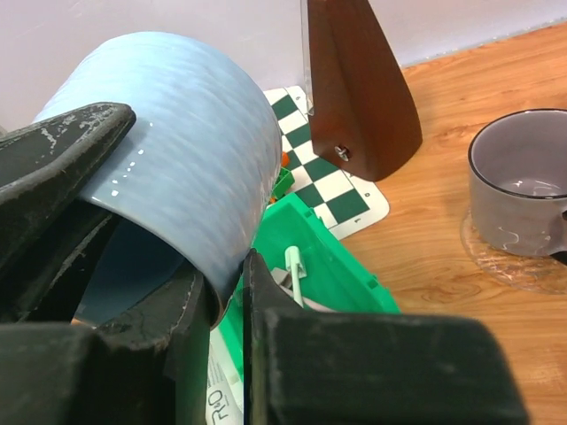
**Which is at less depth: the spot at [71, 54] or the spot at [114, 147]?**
spot at [114, 147]

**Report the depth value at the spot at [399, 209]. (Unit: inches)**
16.1

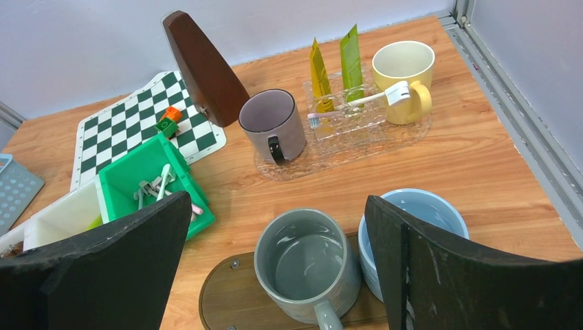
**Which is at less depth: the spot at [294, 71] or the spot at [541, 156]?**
spot at [541, 156]

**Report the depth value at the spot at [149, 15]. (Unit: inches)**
24.8

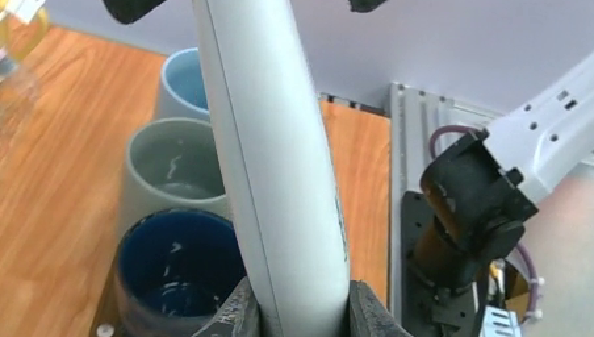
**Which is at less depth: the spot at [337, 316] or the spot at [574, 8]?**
spot at [337, 316]

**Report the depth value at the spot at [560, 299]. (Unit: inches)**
22.3

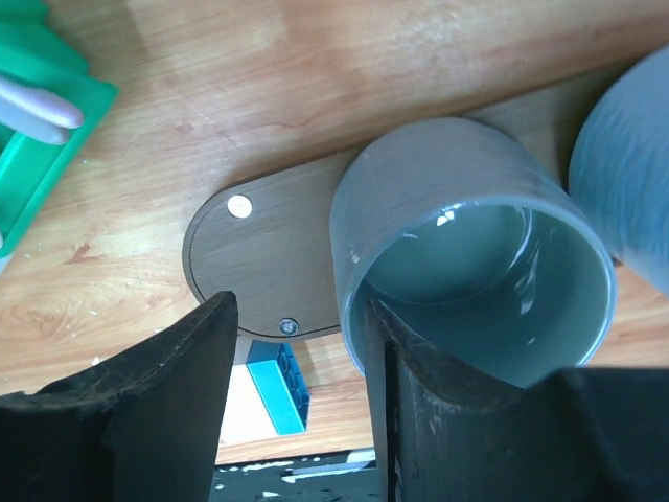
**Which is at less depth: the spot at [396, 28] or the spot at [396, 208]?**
spot at [396, 208]

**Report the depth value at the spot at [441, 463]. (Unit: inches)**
2.4

